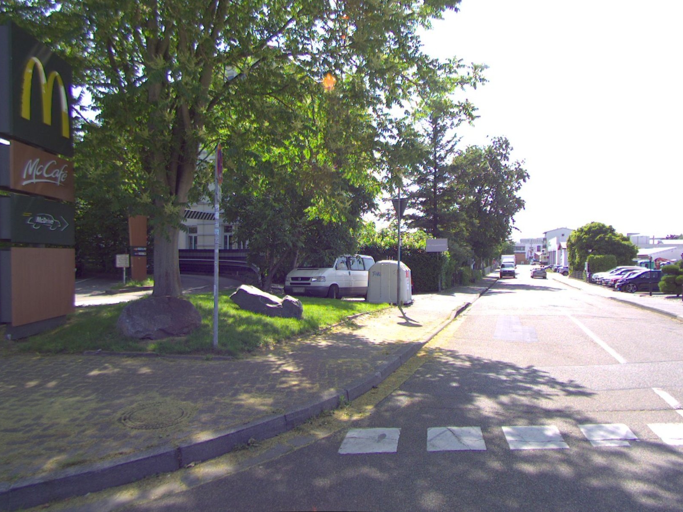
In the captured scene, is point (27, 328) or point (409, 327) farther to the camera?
point (409, 327)

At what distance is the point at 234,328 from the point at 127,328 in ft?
5.54

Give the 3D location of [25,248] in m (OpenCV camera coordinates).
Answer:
(-4.69, -0.11, 6.08)

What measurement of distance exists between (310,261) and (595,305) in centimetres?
1107

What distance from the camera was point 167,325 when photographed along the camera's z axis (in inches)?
255

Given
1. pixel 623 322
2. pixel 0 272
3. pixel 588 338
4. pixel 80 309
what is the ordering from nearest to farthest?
1. pixel 0 272
2. pixel 80 309
3. pixel 588 338
4. pixel 623 322

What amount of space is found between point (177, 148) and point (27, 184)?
264cm

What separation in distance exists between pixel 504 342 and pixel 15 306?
8.25m

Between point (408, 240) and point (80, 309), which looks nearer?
point (80, 309)

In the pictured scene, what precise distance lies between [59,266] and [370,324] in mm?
6212

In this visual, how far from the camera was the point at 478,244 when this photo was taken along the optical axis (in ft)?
136

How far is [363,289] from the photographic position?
678 inches

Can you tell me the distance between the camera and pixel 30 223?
6209 millimetres

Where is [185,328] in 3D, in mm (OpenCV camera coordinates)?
(-2515, 1129, 6693)

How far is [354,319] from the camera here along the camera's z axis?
9.85m

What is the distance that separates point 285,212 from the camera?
1559cm

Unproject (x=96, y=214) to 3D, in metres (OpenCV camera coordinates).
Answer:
(-11.67, -1.90, 19.60)

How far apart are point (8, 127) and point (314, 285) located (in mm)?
9834

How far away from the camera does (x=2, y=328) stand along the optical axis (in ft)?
20.1

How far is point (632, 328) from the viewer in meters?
10.3

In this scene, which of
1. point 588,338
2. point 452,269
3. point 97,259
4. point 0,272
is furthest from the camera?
point 452,269

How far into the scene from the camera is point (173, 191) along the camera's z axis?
8.85 m

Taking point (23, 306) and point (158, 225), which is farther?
point (158, 225)
